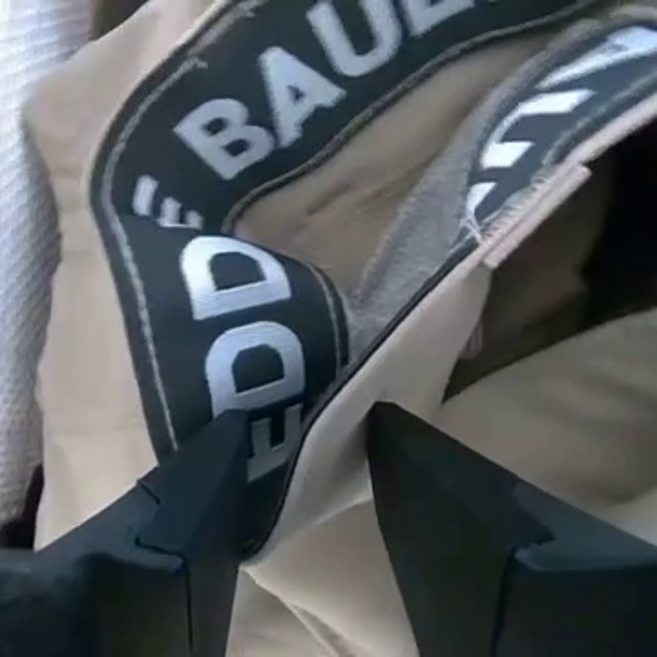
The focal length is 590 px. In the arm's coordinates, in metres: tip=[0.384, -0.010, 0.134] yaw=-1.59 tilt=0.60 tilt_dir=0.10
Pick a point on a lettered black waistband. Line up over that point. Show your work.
Lettered black waistband: pixel (218, 274)
Going straight down, the gripper lands at: (314, 437)
Error right in the image ≈ -0.018 m
Error up in the image ≈ 0.032 m
Image right, in the arm's axes = (cos(yaw), sin(yaw)) = (cos(-1.59), sin(-1.59)) = (-0.019, -1.000)
Image up, in the arm's axes = (-sin(yaw), cos(yaw)) = (1.000, -0.019)
Move = error right · image right + error up · image up = -0.018 · (-0.019, -1.000) + 0.032 · (1.000, -0.019) = (0.032, 0.017) m
New position = tip + move = (0.384, -0.010) + (0.032, 0.017) = (0.416, 0.007) m
Length of the move = √(0.032² + 0.017²) = 0.036 m
Lined up before moving (within 0.02 m)? 0.036 ≥ 0.02, so no
